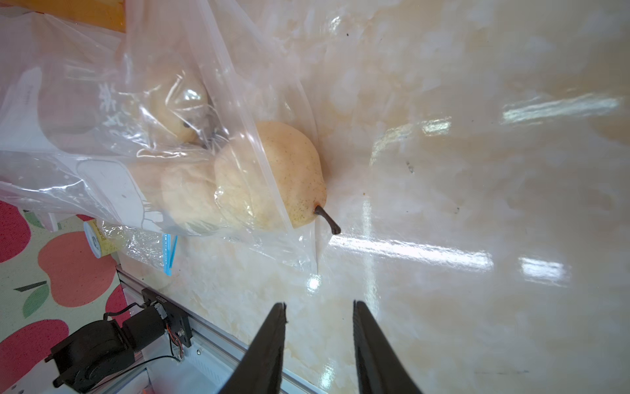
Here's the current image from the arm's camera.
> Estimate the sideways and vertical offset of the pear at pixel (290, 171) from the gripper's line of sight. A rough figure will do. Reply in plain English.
Depth aside, aligning with the pear at pixel (290, 171) needs a move of 2 cm to the left and 4 cm up.
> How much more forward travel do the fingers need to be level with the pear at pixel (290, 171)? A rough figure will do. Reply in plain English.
Moving straight along its axis, the tool tip reaches the level of the pear at pixel (290, 171) after 6 cm.
